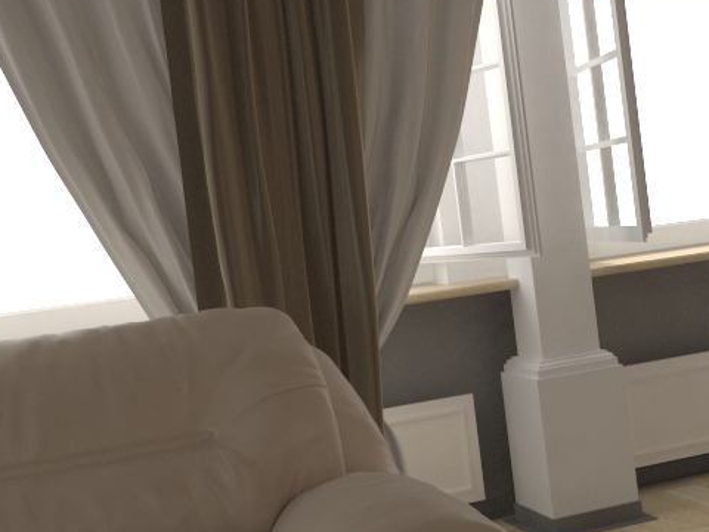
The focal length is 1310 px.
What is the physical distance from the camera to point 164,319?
285 centimetres

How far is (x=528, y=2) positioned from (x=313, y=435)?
192cm

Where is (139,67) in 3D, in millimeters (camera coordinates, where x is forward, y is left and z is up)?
(3369, 541, 504)

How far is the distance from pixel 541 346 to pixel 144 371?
5.65ft

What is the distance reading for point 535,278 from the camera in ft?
13.4

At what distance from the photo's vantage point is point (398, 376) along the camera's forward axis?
14.2 feet

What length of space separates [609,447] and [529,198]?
849mm

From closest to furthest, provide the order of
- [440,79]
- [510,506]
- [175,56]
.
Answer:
[175,56] → [440,79] → [510,506]

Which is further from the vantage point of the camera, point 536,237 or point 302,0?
point 536,237

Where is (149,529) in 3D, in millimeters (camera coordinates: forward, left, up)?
(2531, 381, -494)

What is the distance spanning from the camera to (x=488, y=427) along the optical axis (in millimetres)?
4424

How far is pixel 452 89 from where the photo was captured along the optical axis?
3613 mm

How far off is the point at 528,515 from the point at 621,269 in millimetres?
855

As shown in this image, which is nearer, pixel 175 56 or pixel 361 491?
pixel 361 491

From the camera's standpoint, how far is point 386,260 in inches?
141

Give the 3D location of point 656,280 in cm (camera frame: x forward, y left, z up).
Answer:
(459, -107, -5)

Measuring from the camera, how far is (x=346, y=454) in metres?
2.78

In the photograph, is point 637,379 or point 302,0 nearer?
point 302,0

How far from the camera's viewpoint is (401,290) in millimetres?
3575

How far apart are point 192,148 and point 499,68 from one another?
103 centimetres

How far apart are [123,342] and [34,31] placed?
1.03 metres

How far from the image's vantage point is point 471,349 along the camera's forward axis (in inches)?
174

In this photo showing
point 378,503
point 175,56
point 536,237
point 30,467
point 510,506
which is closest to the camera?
point 378,503
